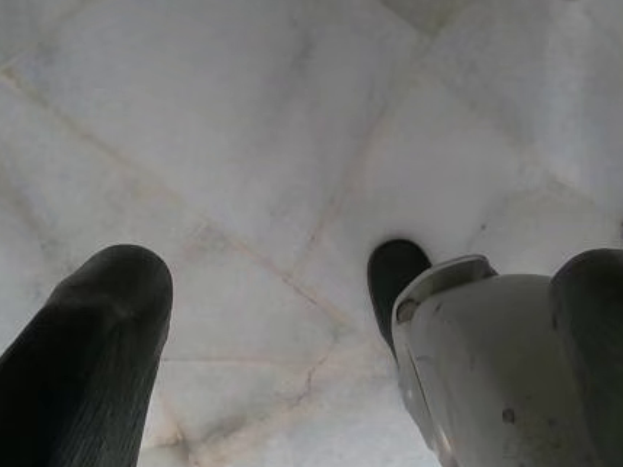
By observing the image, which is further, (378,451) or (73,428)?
(378,451)

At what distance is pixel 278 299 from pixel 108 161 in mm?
216

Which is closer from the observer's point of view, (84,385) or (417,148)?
(84,385)

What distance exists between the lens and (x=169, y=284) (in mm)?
103

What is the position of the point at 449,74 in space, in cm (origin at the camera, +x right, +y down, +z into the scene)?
(13.2, -15.2, 56.8)

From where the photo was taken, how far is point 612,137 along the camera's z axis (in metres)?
0.56

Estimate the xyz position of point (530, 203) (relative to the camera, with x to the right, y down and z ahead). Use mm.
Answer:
(213, -29, 571)

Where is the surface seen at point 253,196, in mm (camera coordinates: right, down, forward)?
(-57, -36, 584)

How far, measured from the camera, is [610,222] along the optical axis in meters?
0.57

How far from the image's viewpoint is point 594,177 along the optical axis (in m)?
0.57

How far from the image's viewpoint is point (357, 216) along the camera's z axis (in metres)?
0.58

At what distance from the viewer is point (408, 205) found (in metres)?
0.58

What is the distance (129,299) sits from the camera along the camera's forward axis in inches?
3.29

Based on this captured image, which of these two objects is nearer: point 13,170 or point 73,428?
point 73,428

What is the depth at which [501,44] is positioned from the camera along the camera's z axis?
1.852 ft

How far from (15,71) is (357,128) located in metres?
0.34

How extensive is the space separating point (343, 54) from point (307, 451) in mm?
395

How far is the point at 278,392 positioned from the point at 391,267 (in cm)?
17.0

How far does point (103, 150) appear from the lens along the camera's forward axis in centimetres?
58.7

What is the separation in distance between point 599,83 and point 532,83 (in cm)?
6.3

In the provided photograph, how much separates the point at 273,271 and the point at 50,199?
234mm
